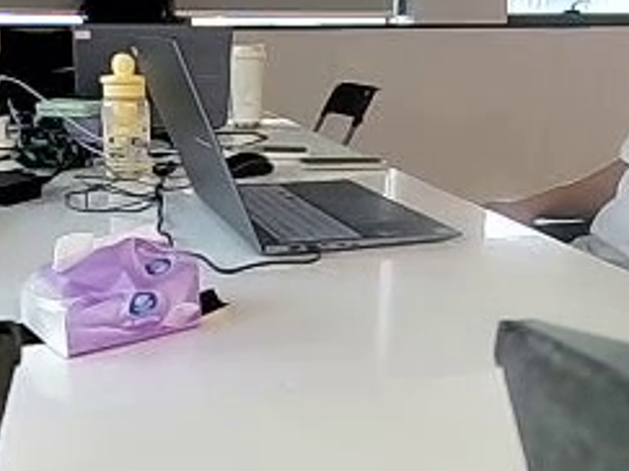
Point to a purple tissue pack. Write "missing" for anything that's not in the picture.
(112, 293)
